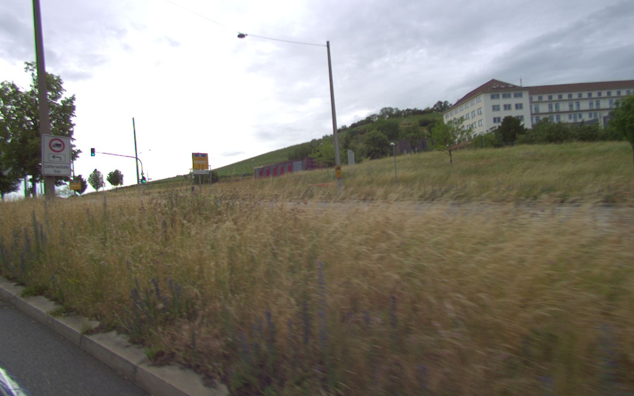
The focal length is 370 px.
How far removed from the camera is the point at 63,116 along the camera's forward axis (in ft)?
69.2

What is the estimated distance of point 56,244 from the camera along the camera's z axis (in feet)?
21.4

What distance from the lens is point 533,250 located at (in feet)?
10.8

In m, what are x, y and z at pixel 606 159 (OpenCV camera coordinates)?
(21.63, -2.82, 28.96)

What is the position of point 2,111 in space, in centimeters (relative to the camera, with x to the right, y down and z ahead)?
(-1583, -422, 1775)

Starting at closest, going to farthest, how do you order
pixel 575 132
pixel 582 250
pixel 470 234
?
pixel 582 250
pixel 470 234
pixel 575 132

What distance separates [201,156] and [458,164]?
2762 cm

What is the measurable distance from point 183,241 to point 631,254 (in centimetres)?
710

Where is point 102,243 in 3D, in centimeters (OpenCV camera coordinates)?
(-418, 86, 702)

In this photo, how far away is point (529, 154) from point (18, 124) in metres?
41.3

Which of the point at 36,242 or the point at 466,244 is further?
the point at 36,242

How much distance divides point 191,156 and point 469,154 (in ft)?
103

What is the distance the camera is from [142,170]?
166 ft

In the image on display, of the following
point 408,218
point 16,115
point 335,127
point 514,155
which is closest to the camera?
point 408,218

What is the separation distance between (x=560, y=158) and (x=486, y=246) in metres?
34.8

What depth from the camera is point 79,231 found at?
739cm

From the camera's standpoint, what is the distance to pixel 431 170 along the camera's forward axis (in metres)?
36.4

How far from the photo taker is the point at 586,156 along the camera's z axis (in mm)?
32950

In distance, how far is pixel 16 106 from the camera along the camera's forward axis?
1890 cm

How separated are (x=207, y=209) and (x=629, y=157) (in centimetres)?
3615

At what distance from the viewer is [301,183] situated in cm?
4287

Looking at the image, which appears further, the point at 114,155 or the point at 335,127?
the point at 114,155

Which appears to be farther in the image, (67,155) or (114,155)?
(114,155)
